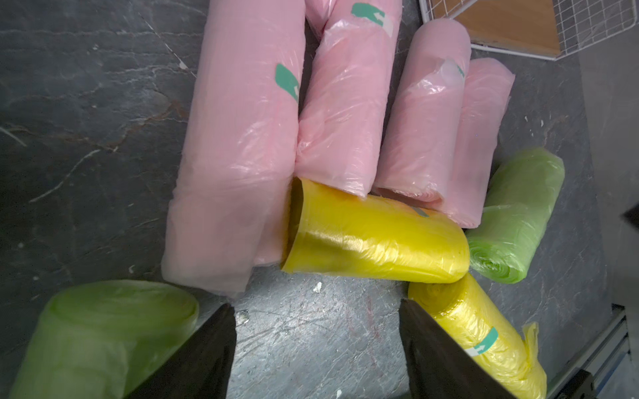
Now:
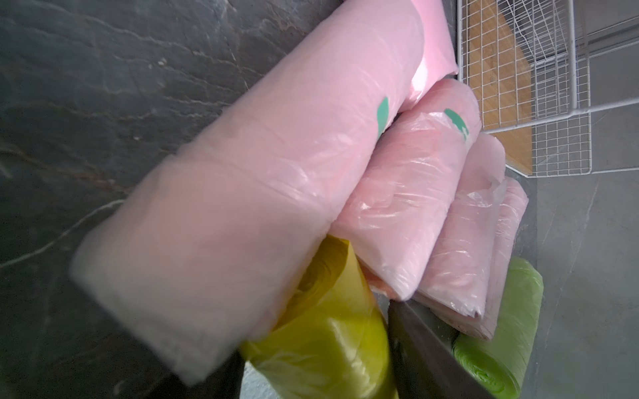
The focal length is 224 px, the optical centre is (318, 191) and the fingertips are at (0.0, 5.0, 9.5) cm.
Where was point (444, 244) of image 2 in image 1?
[397, 140]
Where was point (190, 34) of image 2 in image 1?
[110, 19]
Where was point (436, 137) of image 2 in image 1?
[347, 45]
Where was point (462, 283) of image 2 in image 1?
[413, 167]
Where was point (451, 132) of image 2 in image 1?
[360, 31]
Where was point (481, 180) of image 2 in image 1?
[430, 68]
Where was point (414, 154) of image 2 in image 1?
[333, 74]
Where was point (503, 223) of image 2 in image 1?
[478, 108]
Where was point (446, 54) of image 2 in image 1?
out of view
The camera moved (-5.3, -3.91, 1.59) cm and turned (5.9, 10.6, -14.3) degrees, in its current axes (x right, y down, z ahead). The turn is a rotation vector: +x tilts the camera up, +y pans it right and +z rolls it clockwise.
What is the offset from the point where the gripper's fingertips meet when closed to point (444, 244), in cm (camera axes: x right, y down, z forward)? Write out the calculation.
In image 1: (397, 140)
Lens distortion: small
With the camera's turn undone = (397, 140) rotated by (-5.9, -10.6, 14.3) degrees = (359, 180)
Shift in x = 359 - 444 = -85 px
Pixels from centre = 359 - 318 = 41 px
Depth = (focal length * move right - pixels from centre * move ahead) / shift = (224 * (-5.3) - 41 * 1.59) / (-85) = (-1187.2 - 65.19) / (-85) = -1252.39 / (-85) = 14.7 cm
Right of the camera: about 8.2 cm
Down from the camera: about 3.3 cm
Offset = (right, down, depth) - fingertips = (8.2, 3.3, 14.7) - (0.0, 5.0, 9.5) = (8.2, -1.7, 5.2) cm
Between the fingers? no
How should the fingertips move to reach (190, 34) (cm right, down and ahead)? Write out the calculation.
In image 1: (110, 19)
Lens distortion: small, but non-square pixels can throw off triangulation
Estimated depth: about 8.5 cm
Right of the camera: about -4.9 cm
Down from the camera: about -5.6 cm
Offset = (right, down, depth) - fingertips = (-4.9, -5.6, 8.5) - (0.0, 5.0, 9.5) = (-4.9, -10.6, -1.0) cm
Between the fingers? no
